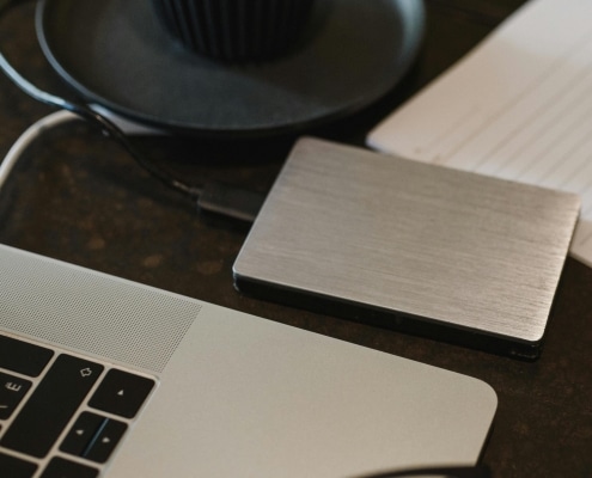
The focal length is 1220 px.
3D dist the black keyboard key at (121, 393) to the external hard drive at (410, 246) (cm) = 11.4
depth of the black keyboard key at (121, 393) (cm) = 39.2
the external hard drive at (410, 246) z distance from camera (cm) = 43.1
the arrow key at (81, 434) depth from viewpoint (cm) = 38.2
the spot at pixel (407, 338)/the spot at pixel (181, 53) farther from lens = spot at pixel (181, 53)
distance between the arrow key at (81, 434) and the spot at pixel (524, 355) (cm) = 14.9
